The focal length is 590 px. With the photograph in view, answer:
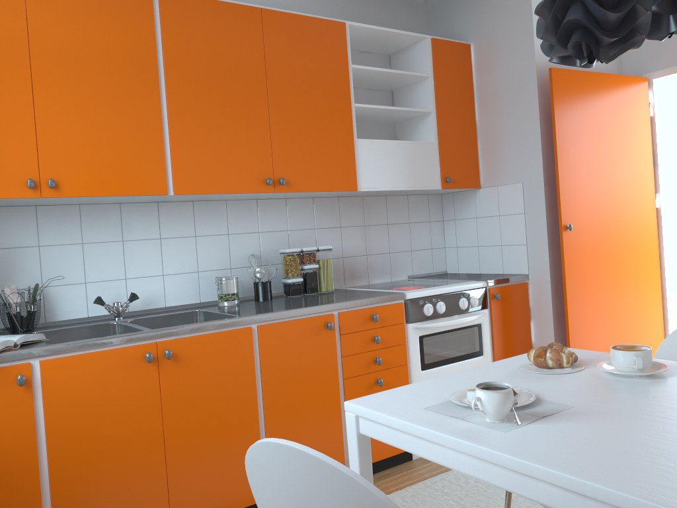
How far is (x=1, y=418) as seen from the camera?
1.97 metres

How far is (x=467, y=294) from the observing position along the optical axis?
3.20 metres

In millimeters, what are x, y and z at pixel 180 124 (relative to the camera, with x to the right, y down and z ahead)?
(-637, -561, 2665)

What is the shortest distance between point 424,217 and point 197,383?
215cm

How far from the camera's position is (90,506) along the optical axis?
211 cm

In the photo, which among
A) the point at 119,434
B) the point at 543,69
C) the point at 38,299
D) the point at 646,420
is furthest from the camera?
the point at 543,69

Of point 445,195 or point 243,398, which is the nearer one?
point 243,398

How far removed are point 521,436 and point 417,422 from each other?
22 cm

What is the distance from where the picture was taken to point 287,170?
9.74 feet

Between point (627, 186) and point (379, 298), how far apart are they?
6.02ft

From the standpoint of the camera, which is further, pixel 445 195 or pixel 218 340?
pixel 445 195

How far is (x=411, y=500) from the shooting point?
254cm

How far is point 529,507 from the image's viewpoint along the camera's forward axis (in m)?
2.40

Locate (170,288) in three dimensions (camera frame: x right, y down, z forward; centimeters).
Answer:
(-77, 21, 299)

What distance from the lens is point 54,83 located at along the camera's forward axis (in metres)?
2.38

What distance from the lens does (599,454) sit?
3.25 ft

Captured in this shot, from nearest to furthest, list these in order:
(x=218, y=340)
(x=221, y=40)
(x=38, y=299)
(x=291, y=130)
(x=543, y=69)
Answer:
(x=218, y=340) < (x=38, y=299) < (x=221, y=40) < (x=291, y=130) < (x=543, y=69)

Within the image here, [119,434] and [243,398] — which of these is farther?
[243,398]

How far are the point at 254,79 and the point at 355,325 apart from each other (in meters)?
1.30

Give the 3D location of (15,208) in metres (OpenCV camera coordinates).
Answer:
(-1.36, -0.17, 2.61)

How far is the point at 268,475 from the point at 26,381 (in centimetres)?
140

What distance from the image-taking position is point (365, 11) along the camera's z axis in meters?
3.74

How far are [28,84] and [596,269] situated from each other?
307 centimetres
